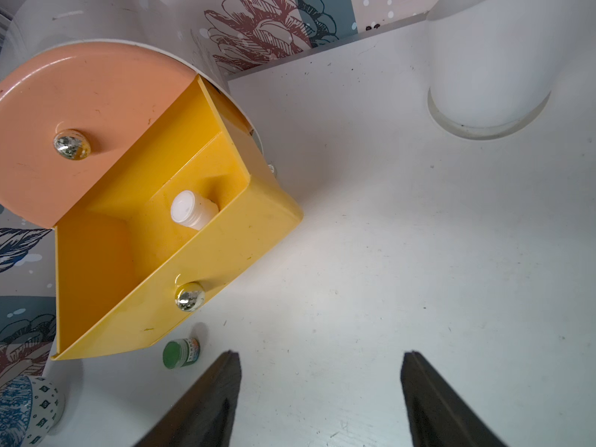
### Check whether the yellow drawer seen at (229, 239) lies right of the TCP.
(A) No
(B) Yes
A

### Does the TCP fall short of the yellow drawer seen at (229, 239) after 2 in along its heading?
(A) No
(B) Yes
B

